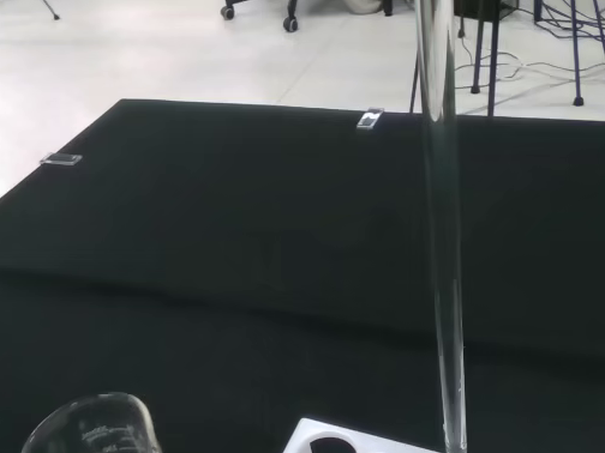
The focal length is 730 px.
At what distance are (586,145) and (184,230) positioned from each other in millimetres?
404

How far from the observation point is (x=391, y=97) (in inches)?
99.38

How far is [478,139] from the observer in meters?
0.766

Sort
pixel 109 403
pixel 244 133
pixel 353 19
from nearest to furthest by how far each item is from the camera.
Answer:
pixel 109 403 < pixel 244 133 < pixel 353 19

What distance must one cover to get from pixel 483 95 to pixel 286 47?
0.909m

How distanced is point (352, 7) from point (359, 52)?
0.445 metres

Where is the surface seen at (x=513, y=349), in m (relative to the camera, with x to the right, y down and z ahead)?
(0.150, 0.088, 0.520)

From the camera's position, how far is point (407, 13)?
10.293ft

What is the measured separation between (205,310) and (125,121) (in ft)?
1.310

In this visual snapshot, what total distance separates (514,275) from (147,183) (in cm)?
39.7

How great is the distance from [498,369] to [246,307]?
0.205m

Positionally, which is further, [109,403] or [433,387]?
[433,387]

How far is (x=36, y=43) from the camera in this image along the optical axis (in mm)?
3498

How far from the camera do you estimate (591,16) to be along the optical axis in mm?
2989

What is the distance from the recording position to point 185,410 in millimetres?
517

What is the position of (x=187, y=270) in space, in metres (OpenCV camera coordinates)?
(-0.101, 0.039, 0.649)

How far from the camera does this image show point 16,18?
384.8 cm

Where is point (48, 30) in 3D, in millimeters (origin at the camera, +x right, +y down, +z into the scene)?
(-1229, -955, 3619)

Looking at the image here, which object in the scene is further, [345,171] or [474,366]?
[345,171]

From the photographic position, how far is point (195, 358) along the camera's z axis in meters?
0.558

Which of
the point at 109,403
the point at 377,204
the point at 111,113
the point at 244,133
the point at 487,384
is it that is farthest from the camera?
the point at 111,113

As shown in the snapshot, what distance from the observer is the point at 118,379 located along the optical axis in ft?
1.808

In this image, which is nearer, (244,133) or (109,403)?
(109,403)
